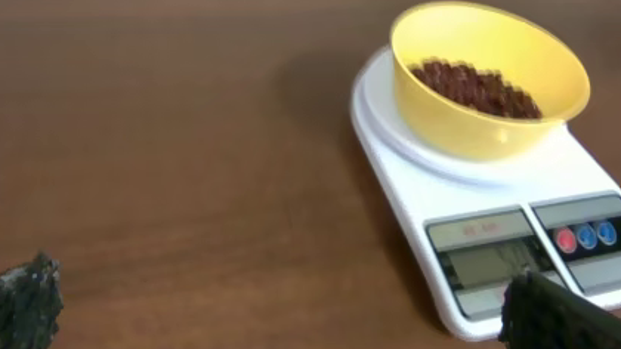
Question: Determine whether the pale yellow bowl seen at (454, 31) is wider than 6 cm. (yes/no)
Answer: Yes.

Question: how far away is the pale yellow bowl seen at (454, 31) from the camera in this shot
Answer in centimeters.
Answer: Seen from the camera, the pale yellow bowl seen at (454, 31) lies at a depth of 35.8 cm.

Question: Depth estimate for the white scale seen at (533, 212), please. Answer in centimeters.
Answer: The white scale seen at (533, 212) has a depth from the camera of 29.2 cm.

Question: Quick check: how far is the pale yellow bowl seen at (454, 31) from the white scale seen at (533, 212), in centimeters?
Answer: The estimated distance from the white scale seen at (533, 212) to the pale yellow bowl seen at (454, 31) is 14.2 cm.

